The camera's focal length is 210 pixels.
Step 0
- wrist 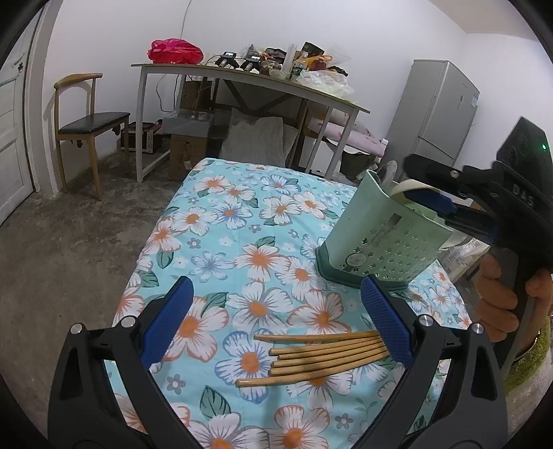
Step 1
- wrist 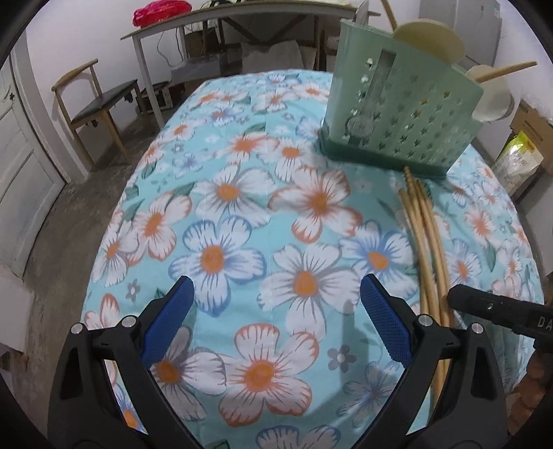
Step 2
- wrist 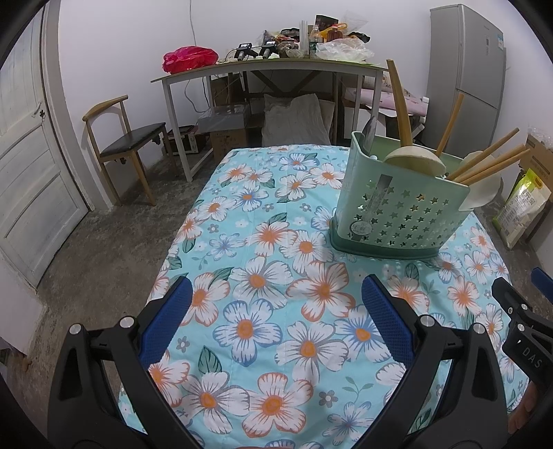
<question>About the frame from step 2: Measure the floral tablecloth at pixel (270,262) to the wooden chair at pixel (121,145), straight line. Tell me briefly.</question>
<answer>Best guess: 126.8 cm.</answer>
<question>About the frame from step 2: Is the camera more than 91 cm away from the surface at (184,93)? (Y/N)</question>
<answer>Y</answer>
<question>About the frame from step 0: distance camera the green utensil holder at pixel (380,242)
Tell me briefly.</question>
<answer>About 22.4 cm from the camera.</answer>
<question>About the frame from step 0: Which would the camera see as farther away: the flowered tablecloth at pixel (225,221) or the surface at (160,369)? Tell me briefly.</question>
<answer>The flowered tablecloth at pixel (225,221) is the farther one.</answer>
